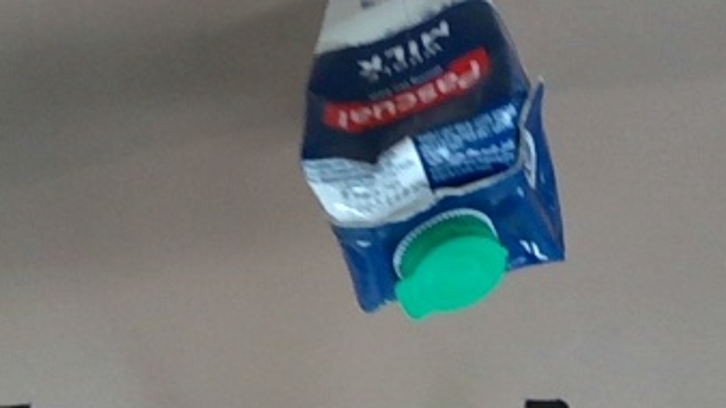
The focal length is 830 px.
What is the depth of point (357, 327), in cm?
53.5
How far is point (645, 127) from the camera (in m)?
0.454
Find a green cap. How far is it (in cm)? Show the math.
Pixel: (454, 258)
Edge pixels: (396, 291), (496, 241)
Size in the image = √((496 - 396)² + (291 - 241)²) = 112 px
Actual size ≈ 3.3 cm
Depth = focal length · actual size / size in the image = 830 · 3.3 / 112 = 24.5 cm
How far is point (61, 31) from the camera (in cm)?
44.8
